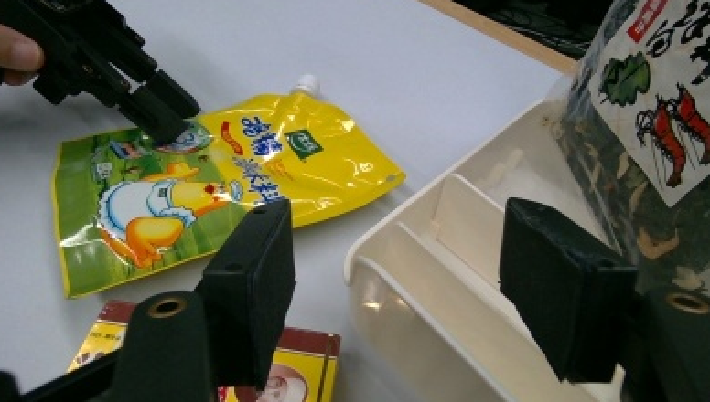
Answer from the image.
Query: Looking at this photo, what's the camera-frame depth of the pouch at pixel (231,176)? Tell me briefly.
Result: About 267 millimetres.
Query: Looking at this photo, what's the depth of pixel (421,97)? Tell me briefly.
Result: About 359 millimetres.
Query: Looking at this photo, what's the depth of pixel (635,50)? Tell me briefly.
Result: About 199 millimetres.
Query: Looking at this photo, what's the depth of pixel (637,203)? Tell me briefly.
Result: About 192 millimetres.
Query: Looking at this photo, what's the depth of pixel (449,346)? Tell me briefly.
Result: About 132 millimetres.
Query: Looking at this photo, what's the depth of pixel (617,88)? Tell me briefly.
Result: About 208 millimetres.
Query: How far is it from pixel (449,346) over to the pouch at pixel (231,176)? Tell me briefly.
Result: Estimated: 188 millimetres.
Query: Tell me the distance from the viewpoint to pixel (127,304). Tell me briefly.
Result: That's 200 millimetres.
